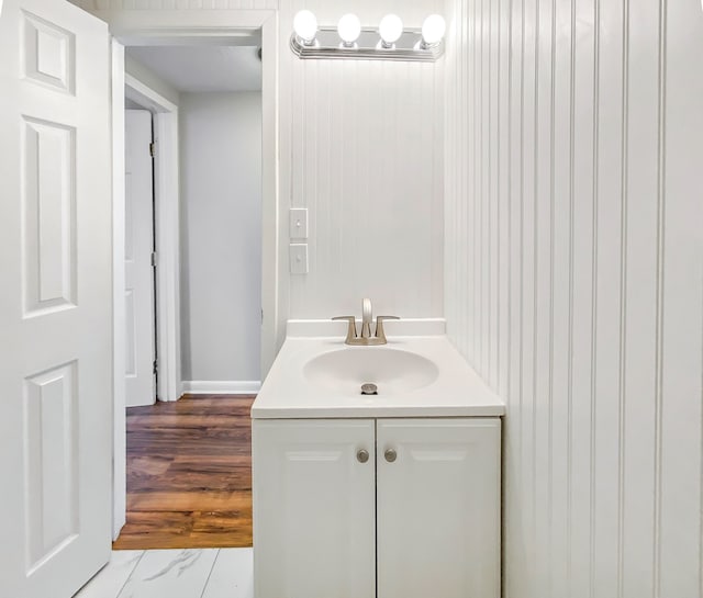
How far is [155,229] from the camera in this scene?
346 centimetres

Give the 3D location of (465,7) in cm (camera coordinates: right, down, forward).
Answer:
(34, -87, 149)

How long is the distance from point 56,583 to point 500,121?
1.84m

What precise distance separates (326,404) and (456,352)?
0.64 metres

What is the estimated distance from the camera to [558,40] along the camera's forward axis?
82cm

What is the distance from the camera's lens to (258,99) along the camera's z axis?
138 inches

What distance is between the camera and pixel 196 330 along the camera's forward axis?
3660 mm

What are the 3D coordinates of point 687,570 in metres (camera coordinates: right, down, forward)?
(0.36, 0.29, 0.54)

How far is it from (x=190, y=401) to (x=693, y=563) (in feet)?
11.1

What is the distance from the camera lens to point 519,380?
1.05 m

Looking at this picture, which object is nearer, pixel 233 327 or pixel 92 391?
pixel 92 391

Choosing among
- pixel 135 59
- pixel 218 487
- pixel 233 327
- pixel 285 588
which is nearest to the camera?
pixel 285 588

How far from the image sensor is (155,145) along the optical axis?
11.2ft

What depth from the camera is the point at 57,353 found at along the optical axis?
152 centimetres

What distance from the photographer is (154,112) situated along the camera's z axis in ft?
11.1

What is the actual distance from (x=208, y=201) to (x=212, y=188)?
10 centimetres

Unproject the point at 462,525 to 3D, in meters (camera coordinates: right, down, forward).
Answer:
(0.26, 0.52, 1.15)

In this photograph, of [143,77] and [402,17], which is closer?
[402,17]

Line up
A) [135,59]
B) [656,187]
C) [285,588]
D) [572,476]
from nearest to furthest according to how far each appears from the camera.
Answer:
[656,187] → [572,476] → [285,588] → [135,59]

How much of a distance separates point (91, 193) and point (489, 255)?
129 cm

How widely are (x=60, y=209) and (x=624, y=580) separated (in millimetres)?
1662

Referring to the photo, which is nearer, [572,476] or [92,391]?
[572,476]

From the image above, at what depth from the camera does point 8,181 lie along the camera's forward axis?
4.43ft
